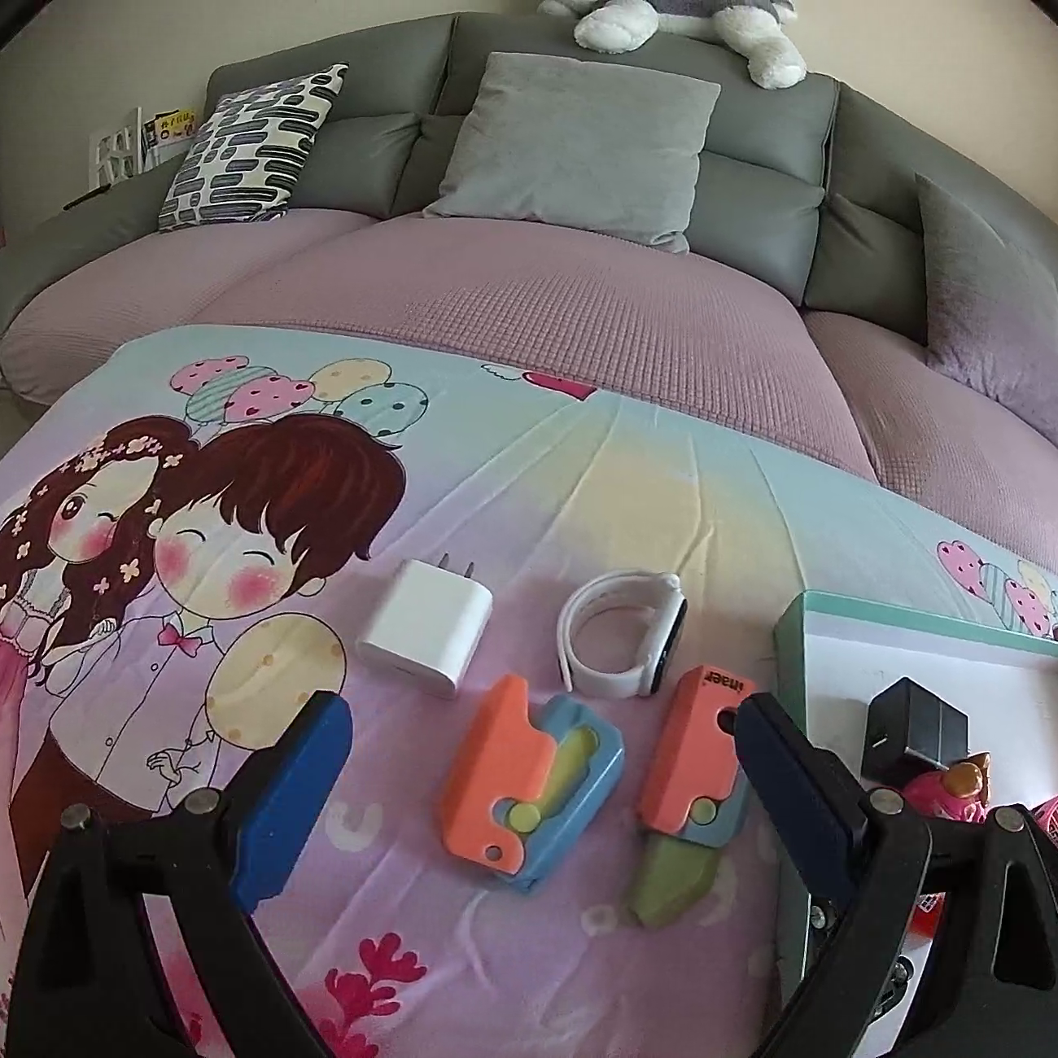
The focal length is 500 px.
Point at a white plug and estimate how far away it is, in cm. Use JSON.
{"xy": [430, 618], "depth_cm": 18.6}
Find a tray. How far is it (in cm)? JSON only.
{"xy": [950, 659], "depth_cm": 21.8}
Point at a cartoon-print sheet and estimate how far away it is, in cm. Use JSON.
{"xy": [177, 560], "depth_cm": 20.9}
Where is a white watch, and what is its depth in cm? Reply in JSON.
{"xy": [634, 589], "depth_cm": 21.7}
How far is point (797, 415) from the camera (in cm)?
39.0
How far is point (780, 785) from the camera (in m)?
0.086
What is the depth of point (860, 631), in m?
0.216
